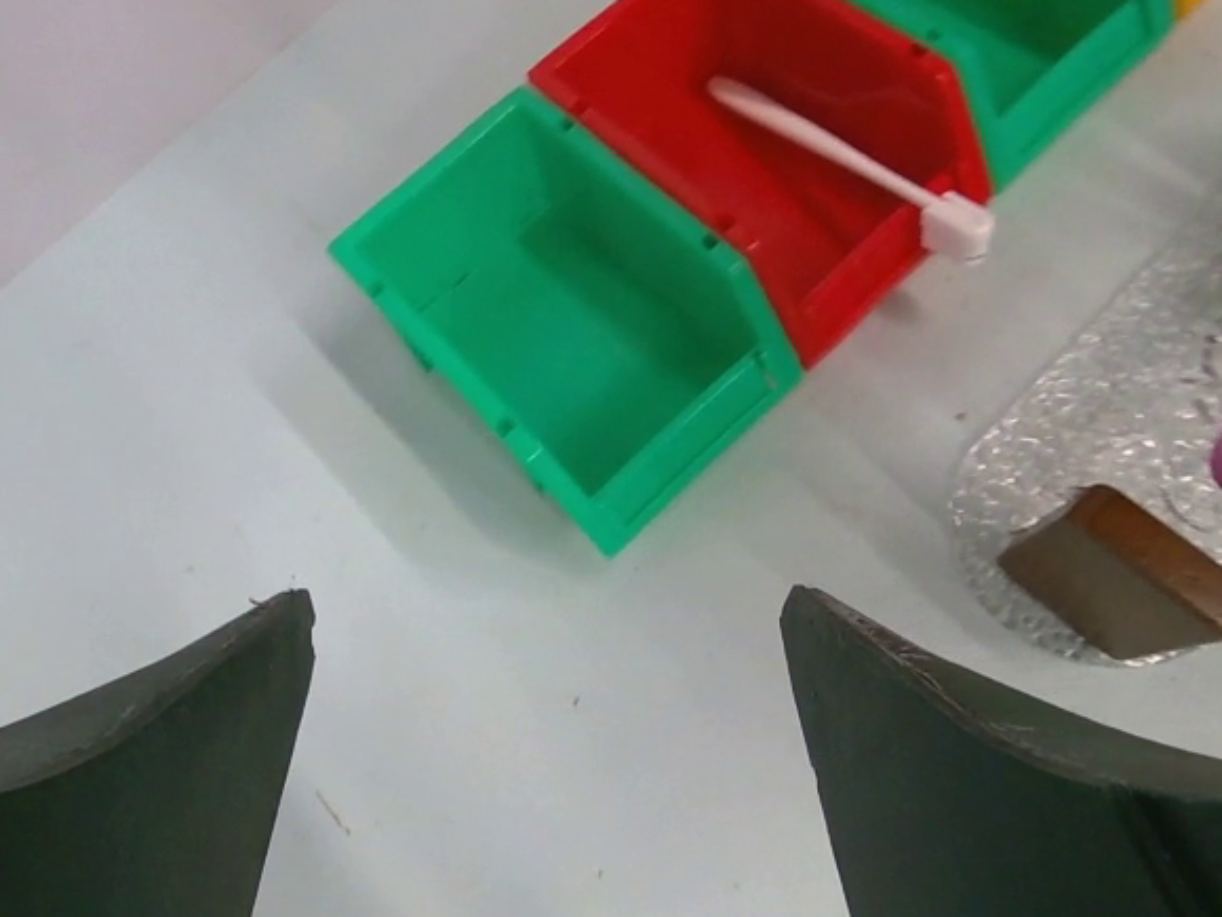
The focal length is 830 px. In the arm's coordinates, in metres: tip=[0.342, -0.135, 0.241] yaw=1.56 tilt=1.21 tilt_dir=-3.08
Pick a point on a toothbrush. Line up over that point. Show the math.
Toothbrush: at (957, 226)
Where the gripper would land: (653, 700)
Offset right in the picture: about 0.138 m
Offset up in the picture: about 0.182 m
Picture right, in the arm's axes = (cos(yaw), sin(yaw)) = (cos(1.56), sin(1.56)) = (0.011, 1.000)
Picture up, in the arm's axes = (-sin(yaw), cos(yaw)) = (-1.000, 0.011)
Move = offset right * picture right + offset up * picture up = 0.138 * (0.011, 1.000) + 0.182 * (-1.000, 0.011) = (-0.180, 0.140) m
Goal = tip + move = (0.342, -0.135) + (-0.180, 0.140) = (0.162, 0.005) m
Length of the move = sqrt((-0.180)^2 + 0.140^2) = 0.228 m
Lined up to begin with (within 0.02 m)? 0.228 >= 0.02, so no
